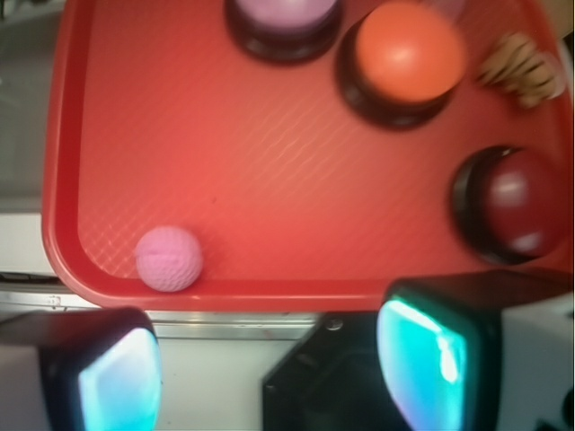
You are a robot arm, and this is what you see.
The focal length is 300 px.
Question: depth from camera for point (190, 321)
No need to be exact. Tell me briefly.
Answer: It's 22 centimeters away.

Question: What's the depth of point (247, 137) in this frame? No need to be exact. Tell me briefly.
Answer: Estimated at 22 centimeters.

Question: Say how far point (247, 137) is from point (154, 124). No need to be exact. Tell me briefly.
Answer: Around 7 centimeters.

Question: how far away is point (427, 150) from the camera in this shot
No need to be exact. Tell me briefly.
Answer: Roughly 22 centimeters.

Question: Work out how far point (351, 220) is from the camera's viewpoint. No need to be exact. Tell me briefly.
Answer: About 22 centimeters from the camera.

